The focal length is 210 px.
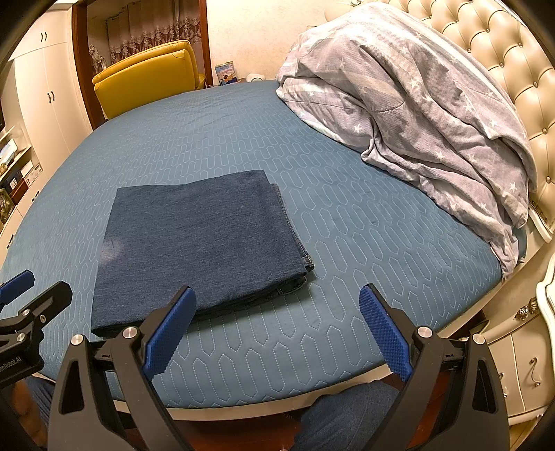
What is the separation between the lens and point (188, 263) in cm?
26.7

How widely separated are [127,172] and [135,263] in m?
0.429

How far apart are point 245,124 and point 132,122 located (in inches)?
32.77

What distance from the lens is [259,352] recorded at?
9.01 inches

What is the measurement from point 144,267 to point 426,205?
0.565m

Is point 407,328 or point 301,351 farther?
point 301,351

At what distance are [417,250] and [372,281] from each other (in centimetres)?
11.8

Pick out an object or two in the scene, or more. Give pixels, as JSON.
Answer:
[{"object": "cream nightstand", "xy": [520, 350]}]

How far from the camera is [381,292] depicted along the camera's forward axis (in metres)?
0.279

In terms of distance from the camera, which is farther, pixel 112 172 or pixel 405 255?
pixel 112 172

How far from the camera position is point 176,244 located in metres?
0.287

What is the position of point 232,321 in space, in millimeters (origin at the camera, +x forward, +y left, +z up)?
(255, 63, -123)

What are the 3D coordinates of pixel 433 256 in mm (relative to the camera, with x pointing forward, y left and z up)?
(310, -280, -52)

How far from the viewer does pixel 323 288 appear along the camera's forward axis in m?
0.288

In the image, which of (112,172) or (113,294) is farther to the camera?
(112,172)

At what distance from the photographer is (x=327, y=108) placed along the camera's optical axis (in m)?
0.577

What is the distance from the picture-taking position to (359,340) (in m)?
0.238

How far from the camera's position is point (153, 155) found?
1.878 feet
